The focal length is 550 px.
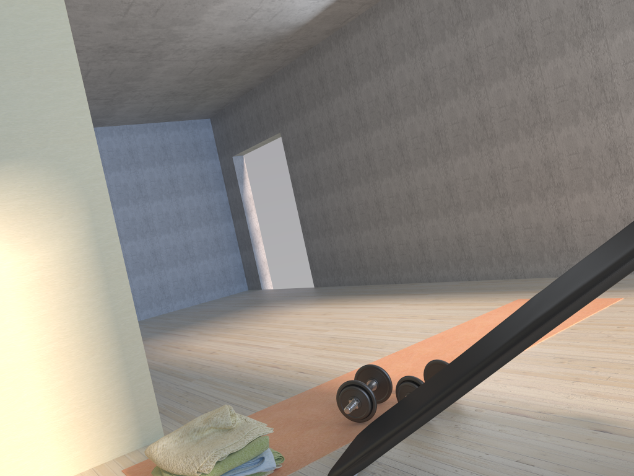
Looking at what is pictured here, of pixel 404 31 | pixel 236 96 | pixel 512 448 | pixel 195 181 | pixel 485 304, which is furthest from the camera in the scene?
pixel 195 181

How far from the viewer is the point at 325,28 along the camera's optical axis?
5705 mm

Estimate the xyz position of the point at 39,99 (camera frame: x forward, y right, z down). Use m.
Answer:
(2.41, -1.22, -0.61)

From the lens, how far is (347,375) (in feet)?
9.55

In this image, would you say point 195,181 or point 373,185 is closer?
point 373,185

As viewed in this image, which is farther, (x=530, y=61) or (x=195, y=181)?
(x=195, y=181)

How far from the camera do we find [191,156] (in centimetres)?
839

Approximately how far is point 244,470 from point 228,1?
3880 millimetres

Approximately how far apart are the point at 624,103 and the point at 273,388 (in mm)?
2947

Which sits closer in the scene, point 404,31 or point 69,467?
point 69,467

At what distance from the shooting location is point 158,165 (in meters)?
8.09

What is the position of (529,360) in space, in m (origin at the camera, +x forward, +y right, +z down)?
(2.53, 0.98, 0.56)

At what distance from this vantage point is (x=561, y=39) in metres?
3.93

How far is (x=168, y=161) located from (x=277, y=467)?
22.5 ft

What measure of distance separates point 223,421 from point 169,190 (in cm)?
657

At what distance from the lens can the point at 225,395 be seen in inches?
121

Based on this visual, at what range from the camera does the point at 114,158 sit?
774cm

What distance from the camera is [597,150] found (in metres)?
3.88

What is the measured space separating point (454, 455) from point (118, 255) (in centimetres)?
168

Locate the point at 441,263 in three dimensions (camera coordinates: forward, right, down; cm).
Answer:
(528, 119, 24)

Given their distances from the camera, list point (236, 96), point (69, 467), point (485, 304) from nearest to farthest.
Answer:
point (69, 467) → point (485, 304) → point (236, 96)

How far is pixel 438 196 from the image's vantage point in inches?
203

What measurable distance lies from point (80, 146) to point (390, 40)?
11.8 ft
